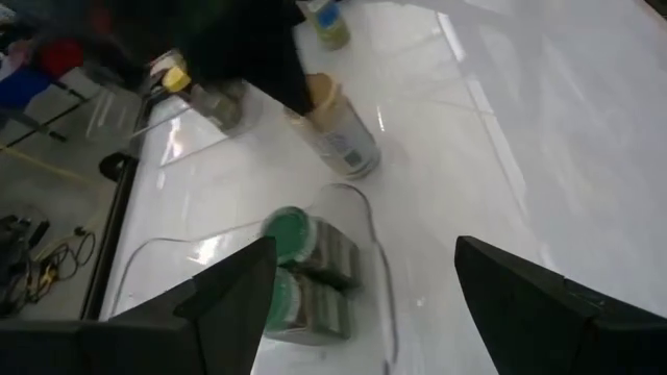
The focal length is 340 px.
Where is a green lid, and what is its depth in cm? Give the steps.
Location: (286, 302)
Edge pixels: (279, 329), (290, 275)
Span in the image = sqrt((290 - 279)^2 + (329 - 275)^2) = 55 px
Actual span ≈ 3.5 cm
Depth = focal length * actual span / span in the image = 340 * 3.5 / 55 = 21.6 cm
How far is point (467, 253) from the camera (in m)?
0.098
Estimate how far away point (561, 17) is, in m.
0.353
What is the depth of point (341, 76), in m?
0.468
